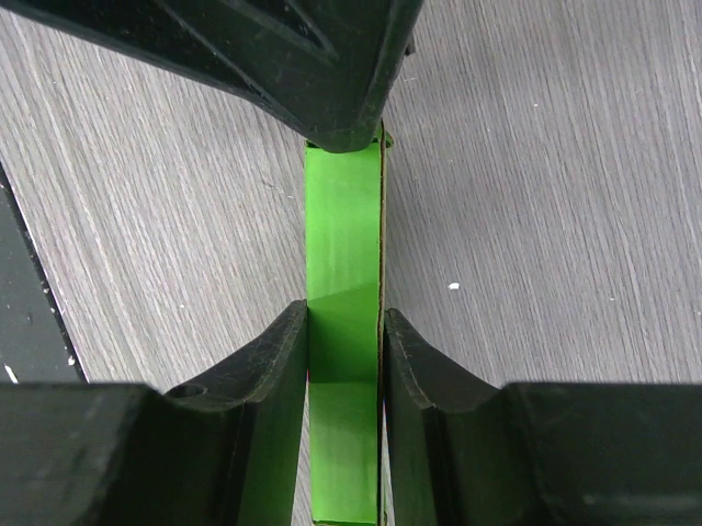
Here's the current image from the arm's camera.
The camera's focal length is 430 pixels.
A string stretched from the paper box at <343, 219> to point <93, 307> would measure 15.3 centimeters.
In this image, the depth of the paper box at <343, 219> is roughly 12.6 centimeters.
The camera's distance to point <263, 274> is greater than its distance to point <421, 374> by 12.4 centimeters.
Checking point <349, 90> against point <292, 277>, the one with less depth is point <349, 90>.
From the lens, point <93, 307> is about 20.8 centimeters away.
